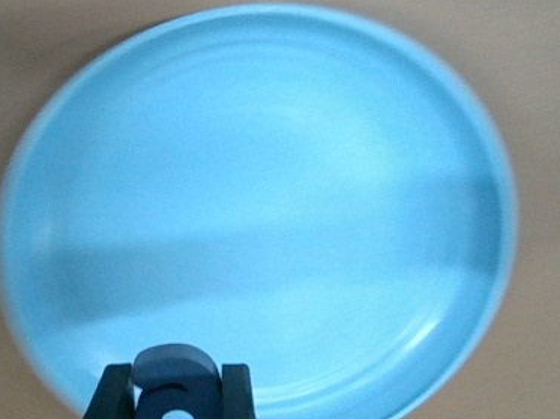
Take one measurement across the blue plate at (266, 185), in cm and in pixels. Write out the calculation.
Actual size ≈ 19.4 cm
Opposite edges: (5, 178), (512, 259)
Apparent size = √((512 - 5)² + (259 - 178)²) = 513 px
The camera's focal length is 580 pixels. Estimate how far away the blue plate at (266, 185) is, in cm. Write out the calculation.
Depth = focal length × actual size / apparent size = 580 × 19.4 / 513 = 21.9 cm
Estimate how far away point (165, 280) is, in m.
0.244
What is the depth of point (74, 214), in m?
0.230
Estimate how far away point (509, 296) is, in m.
0.262
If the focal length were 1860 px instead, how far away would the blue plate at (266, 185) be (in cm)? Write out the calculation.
Depth = focal length × actual size / apparent size = 1860 × 19.4 / 513 = 70.3 cm
